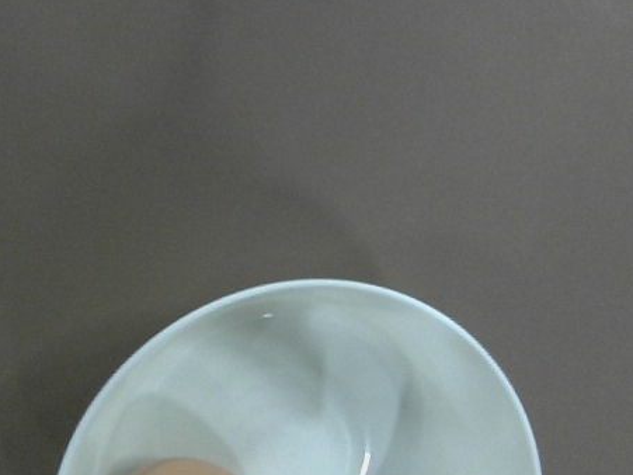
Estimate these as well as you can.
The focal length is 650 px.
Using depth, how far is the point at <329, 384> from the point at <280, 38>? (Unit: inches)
3.9 in
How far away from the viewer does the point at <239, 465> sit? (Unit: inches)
7.1 in
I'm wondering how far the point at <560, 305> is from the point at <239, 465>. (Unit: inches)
4.4 in
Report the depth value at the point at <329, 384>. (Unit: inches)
7.3 in
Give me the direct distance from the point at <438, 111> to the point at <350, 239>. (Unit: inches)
1.8 in
